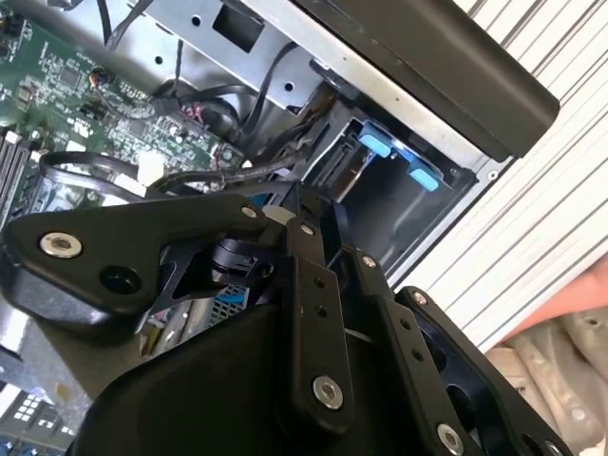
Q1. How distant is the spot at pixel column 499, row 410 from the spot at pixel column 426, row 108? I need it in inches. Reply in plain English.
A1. About 4.8 inches apart.

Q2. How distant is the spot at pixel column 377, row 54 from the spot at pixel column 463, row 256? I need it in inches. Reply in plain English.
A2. About 11.8 inches apart.

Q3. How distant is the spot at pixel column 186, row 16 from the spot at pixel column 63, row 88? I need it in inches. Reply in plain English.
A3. About 5.9 inches apart.

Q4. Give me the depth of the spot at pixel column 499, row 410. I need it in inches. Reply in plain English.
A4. About 3.3 inches from the camera.

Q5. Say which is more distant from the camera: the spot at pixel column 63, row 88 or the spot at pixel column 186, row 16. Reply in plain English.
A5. My answer is the spot at pixel column 63, row 88.

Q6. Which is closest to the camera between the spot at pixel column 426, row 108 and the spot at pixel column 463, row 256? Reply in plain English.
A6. The nearer one is the spot at pixel column 426, row 108.

